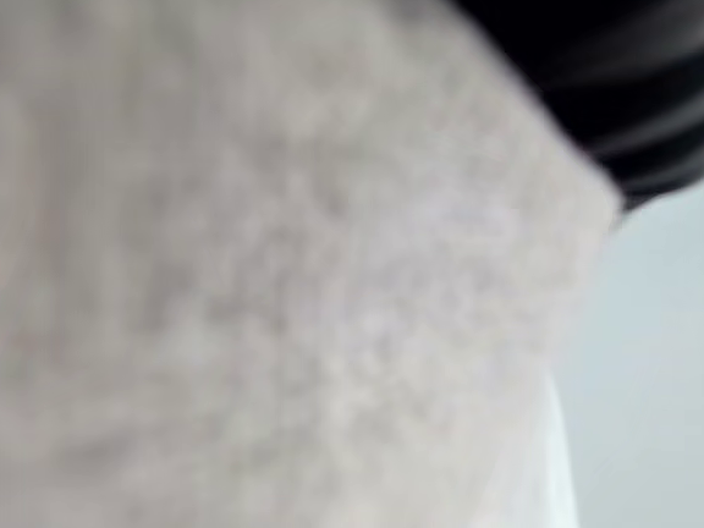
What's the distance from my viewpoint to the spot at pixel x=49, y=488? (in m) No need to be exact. 0.06
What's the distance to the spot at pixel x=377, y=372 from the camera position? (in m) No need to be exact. 0.08
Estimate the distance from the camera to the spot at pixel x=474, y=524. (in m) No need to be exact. 0.06
